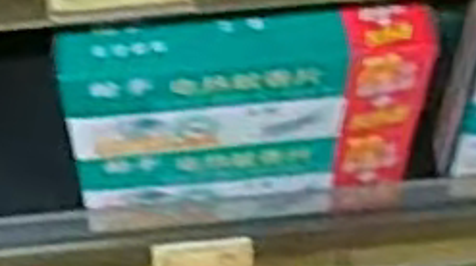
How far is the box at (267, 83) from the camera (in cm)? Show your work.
Edge pixels: (60, 95), (434, 64)
Physical span ≈ 22.0 cm
Span in the image = √((434 - 60)² + (95 - 64)²) = 375 px
Focal length ≈ 1090 px
Depth = focal length × physical span / span in the image = 1090 × 22.0 / 375 = 63.9 cm
